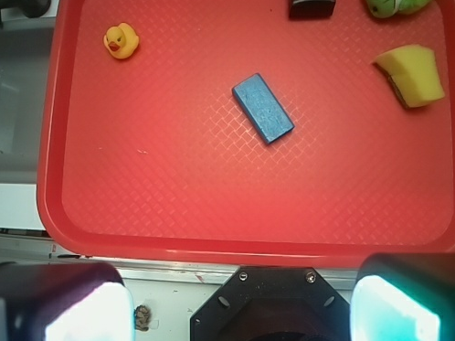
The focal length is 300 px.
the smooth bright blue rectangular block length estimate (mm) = 61
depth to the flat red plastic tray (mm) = 280
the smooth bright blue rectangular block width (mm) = 31
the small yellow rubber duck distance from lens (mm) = 281
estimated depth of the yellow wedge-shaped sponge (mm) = 258
